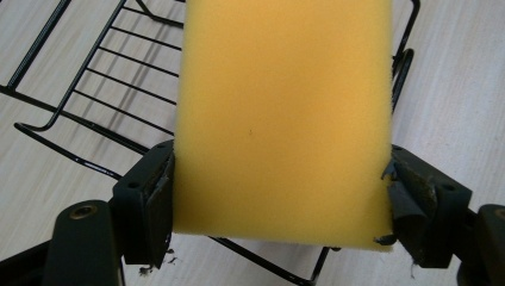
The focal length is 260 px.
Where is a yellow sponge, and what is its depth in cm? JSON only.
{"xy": [282, 134], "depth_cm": 8.2}
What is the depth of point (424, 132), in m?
0.16
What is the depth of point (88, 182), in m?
0.20
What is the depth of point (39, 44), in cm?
15.9
